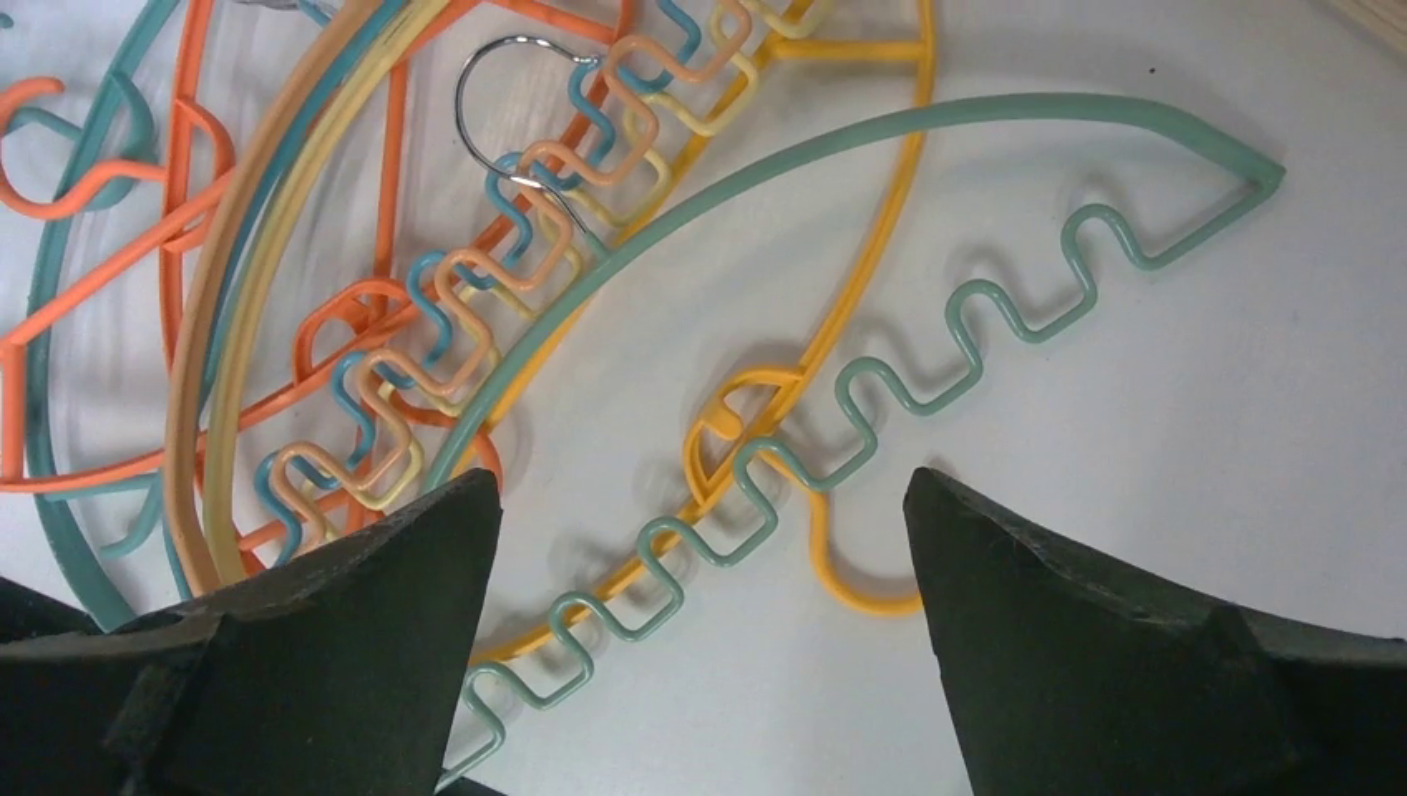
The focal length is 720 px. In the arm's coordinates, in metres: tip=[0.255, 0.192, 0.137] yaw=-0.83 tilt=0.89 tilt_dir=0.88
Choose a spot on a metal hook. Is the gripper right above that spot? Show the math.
Metal hook: at (510, 174)
Going straight down, the gripper lands at: (758, 438)
Gap right in the picture ≈ -0.087 m
Gap up in the picture ≈ 0.096 m
Picture right, in the arm's axes = (cos(yaw), sin(yaw)) = (cos(-0.83), sin(-0.83)) = (0.675, -0.738)
Picture up, in the arm's axes = (-sin(yaw), cos(yaw)) = (0.738, 0.675)
Move = gap right · picture right + gap up · picture up = -0.087 · (0.675, -0.738) + 0.096 · (0.738, 0.675) = (0.012, 0.129) m
Target = tip + move = (0.255, 0.192) + (0.012, 0.129) = (0.267, 0.321) m
Distance to move = √(0.012² + 0.129²) = 0.130 m
Lined up (within 0.02 m)? 0.130 ≥ 0.02, so no
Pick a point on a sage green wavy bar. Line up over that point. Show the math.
Sage green wavy bar: at (1145, 115)
Going straight down, the gripper lands at: (758, 438)
Gap right in the picture ≈ 0.139 m
Gap up in the picture ≈ 0.118 m
Picture right, in the arm's axes = (cos(yaw), sin(yaw)) = (cos(-0.83), sin(-0.83)) = (0.675, -0.738)
Picture up, in the arm's axes = (-sin(yaw), cos(yaw)) = (0.738, 0.675)
Move = gap right · picture right + gap up · picture up = 0.139 · (0.675, -0.738) + 0.118 · (0.738, 0.675) = (0.181, -0.023) m
Target = tip + move = (0.255, 0.192) + (0.181, -0.023) = (0.436, 0.169) m
Distance to move = √(0.181² + (-0.023)²) = 0.182 m
Lined up before the move (within 0.02 m)? 0.182 ≥ 0.02, so no
